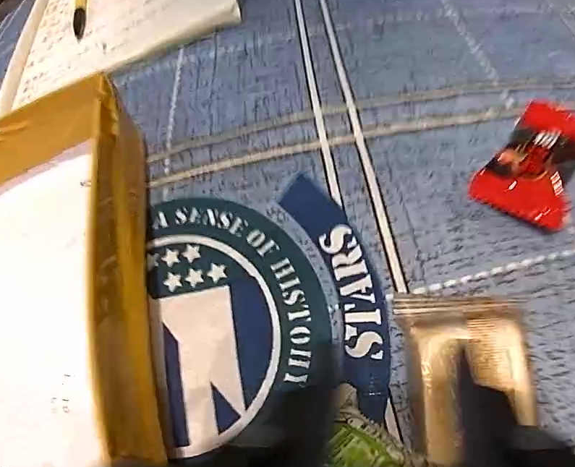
<question>How far off is the spot at pixel <464, 158> from whoever took this picture?</question>
<answer>16.3 cm.</answer>
<question>nearer the camera? the spot at pixel <483, 364> or the spot at pixel <262, 270></question>
<answer>The spot at pixel <483, 364>.</answer>
<question>Can you tell how far the spot at pixel <95, 218> is from the camera?</question>
<answer>13.5 cm.</answer>
<question>Find the depth of the spot at pixel <267, 238>.</question>
<answer>16.5 cm.</answer>
<question>Is the spot at pixel <283, 88> more distant from the camera than 48 cm?</question>
<answer>Nope.</answer>
<question>Please determine how far apart the spot at pixel <95, 218> and the spot at pixel <464, 158> are.</question>
<answer>13.7 cm.</answer>
